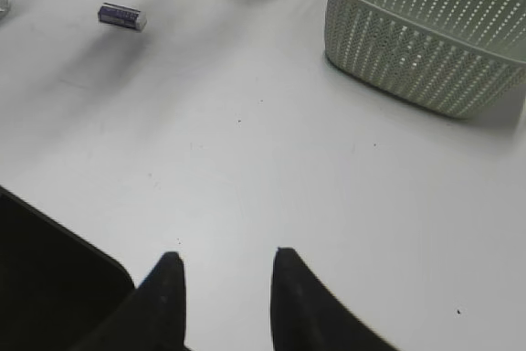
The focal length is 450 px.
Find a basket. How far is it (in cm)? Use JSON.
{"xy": [415, 52], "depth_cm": 40.0}
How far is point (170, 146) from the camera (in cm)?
39.9
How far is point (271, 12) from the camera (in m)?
0.512
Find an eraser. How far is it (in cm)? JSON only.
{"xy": [121, 15], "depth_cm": 47.0}
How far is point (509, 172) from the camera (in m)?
0.416
